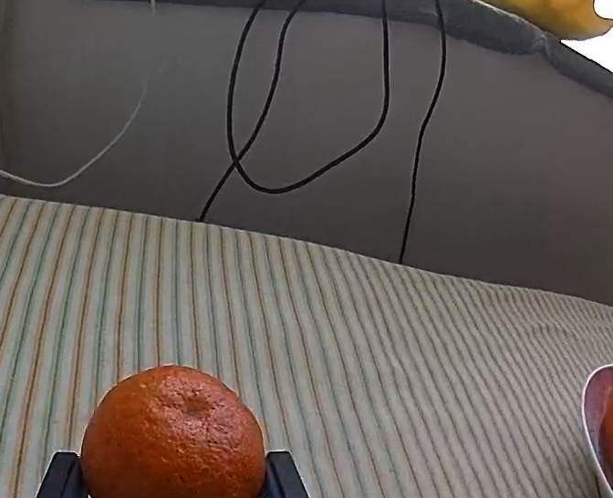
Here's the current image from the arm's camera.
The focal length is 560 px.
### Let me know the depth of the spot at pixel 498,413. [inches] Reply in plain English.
The distance between the camera and the spot at pixel 498,413 comes out to 11.4 inches.

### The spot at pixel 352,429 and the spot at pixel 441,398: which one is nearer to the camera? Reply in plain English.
Checking the spot at pixel 352,429 against the spot at pixel 441,398, the one with less depth is the spot at pixel 352,429.

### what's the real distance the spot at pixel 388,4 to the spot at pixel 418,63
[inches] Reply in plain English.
The distance from the spot at pixel 388,4 to the spot at pixel 418,63 is 2.2 inches.

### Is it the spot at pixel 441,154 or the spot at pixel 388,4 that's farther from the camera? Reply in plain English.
For the spot at pixel 441,154 versus the spot at pixel 388,4, the deeper object is the spot at pixel 441,154.

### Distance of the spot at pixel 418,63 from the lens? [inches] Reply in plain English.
The distance from the camera to the spot at pixel 418,63 is 18.1 inches.

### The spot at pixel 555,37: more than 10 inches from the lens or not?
Yes

